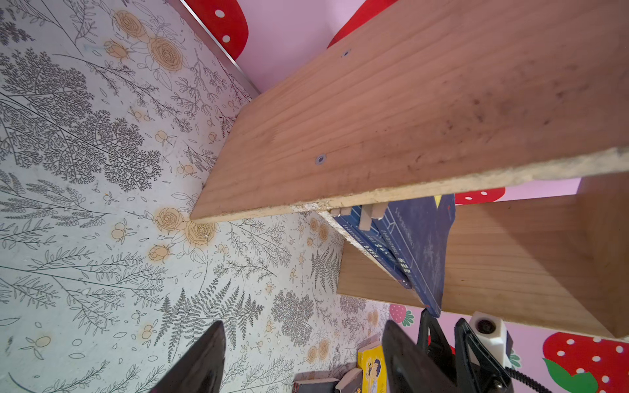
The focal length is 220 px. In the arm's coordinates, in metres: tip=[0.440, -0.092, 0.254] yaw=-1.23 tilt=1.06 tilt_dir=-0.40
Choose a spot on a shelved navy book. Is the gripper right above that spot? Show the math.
Shelved navy book: pixel (413, 227)
Spot straight below the gripper: (140, 287)
Gap right in the picture: about 0.149 m
Gap up in the picture: about 0.054 m
Picture right, in the arm's axes = (cos(yaw), sin(yaw)) = (cos(-1.23), sin(-1.23)) = (0.334, -0.942)
Picture up, in the arm's axes = (-sin(yaw), cos(yaw)) = (0.942, 0.334)
Move = gap right * picture right + gap up * picture up = 0.149 * (0.334, -0.942) + 0.054 * (0.942, 0.334) = (0.101, -0.122) m
Goal = tip + move = (0.440, -0.092) + (0.101, -0.122) = (0.541, -0.214) m
Length of the move = sqrt(0.101^2 + (-0.122)^2) = 0.158 m
Lined up (within 0.02 m)? 0.158 >= 0.02, so no
